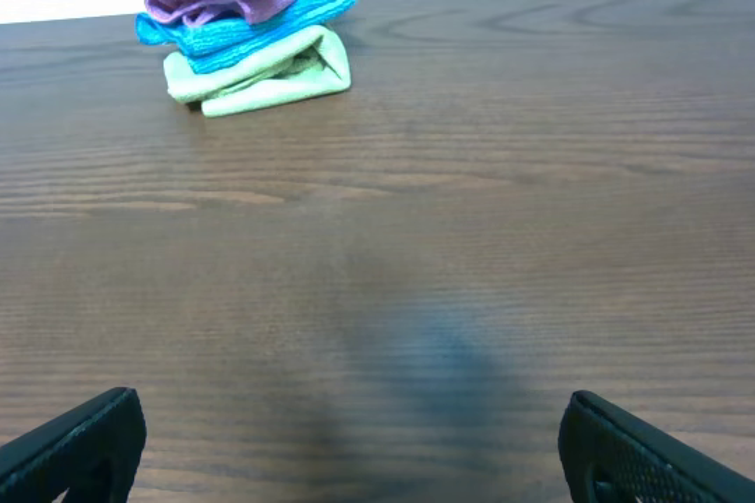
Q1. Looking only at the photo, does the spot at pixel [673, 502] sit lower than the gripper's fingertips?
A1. yes

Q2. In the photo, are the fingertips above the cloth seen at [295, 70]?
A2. no

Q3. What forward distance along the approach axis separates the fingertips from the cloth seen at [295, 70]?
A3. approximately 0.347 metres

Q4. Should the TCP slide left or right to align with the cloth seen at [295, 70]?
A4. left

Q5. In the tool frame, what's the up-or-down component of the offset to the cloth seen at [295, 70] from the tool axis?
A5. up 0.041 metres

